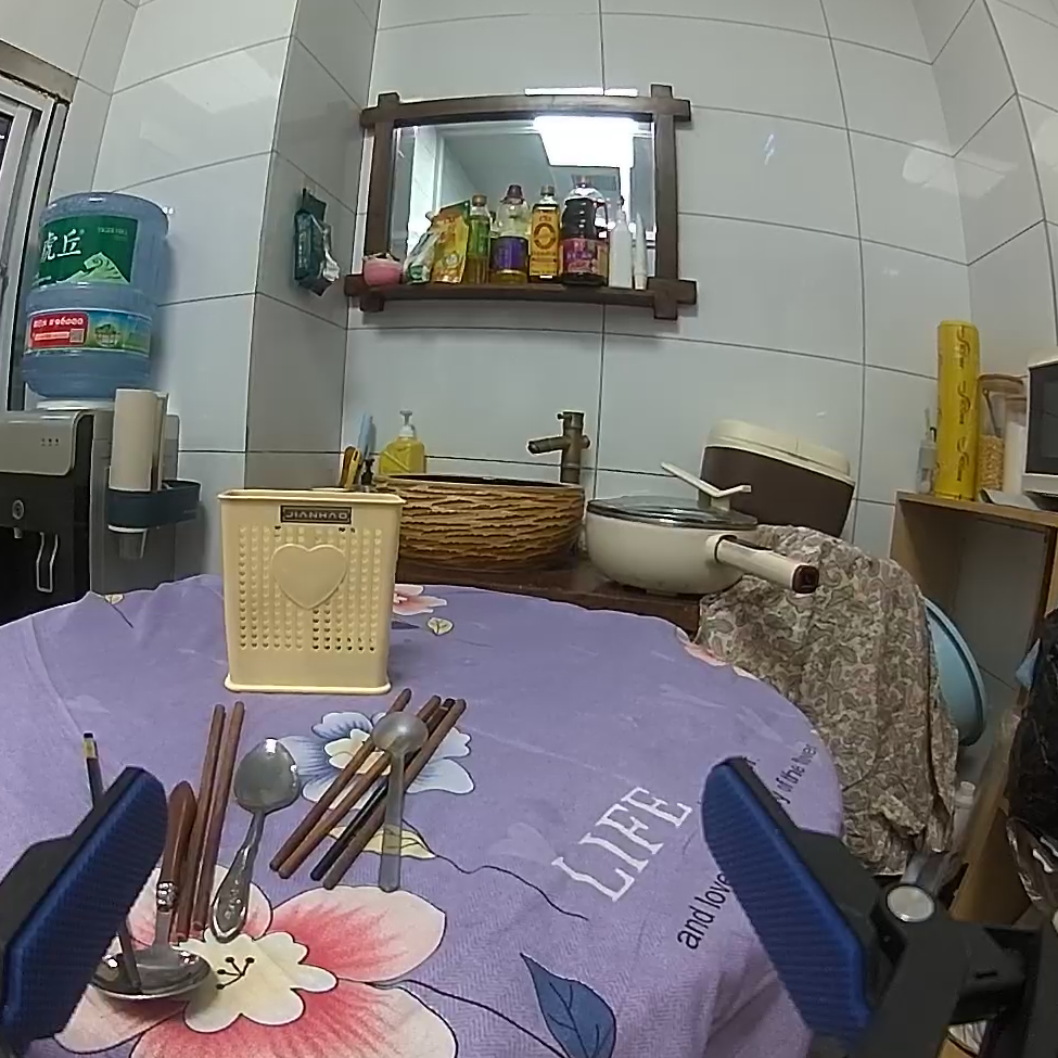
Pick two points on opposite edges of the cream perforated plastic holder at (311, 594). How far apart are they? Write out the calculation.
Physical span ≈ 13.0 cm
Edge pixels: (223, 590), (393, 593)
Apparent span = √((393 − 223)² + (593 − 590)²) = 170 px
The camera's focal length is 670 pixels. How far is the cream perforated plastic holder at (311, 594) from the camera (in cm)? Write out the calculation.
Depth = focal length × physical span ÷ apparent span = 670 × 13.0 ÷ 170 = 51.2 cm
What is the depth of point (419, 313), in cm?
142.4
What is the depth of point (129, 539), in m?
1.032
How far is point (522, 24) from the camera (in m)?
1.214
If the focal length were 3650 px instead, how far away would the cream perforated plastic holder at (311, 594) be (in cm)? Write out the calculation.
Depth = focal length × physical span ÷ apparent span = 3650 × 13.0 ÷ 170 = 279.1 cm
